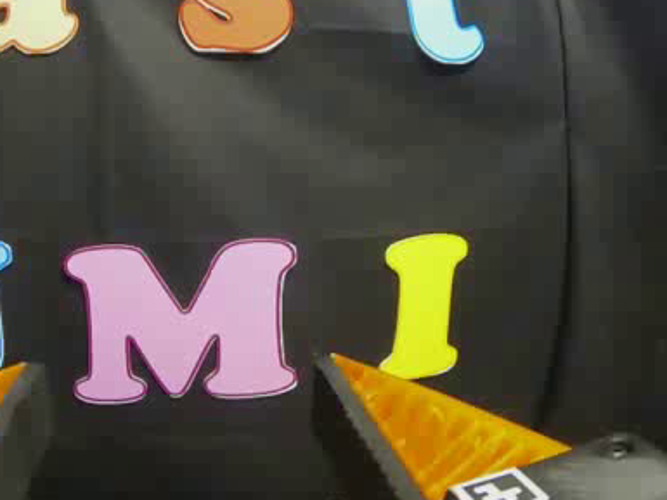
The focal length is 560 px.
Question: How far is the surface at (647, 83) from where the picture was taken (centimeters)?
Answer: Along the camera's viewing axis, the surface at (647, 83) is 94.7 cm out.

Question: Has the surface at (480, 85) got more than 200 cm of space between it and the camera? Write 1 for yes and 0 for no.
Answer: 0

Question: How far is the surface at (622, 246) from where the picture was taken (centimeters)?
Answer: Along the camera's viewing axis, the surface at (622, 246) is 101.6 cm out.

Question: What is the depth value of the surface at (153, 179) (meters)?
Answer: The surface at (153, 179) lies at roughly 0.783 m from the camera.

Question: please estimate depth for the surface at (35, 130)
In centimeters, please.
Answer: In camera coordinates, the surface at (35, 130) has a depth of 72.3 cm.

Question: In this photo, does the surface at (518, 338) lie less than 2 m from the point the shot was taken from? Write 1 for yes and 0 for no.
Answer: 1

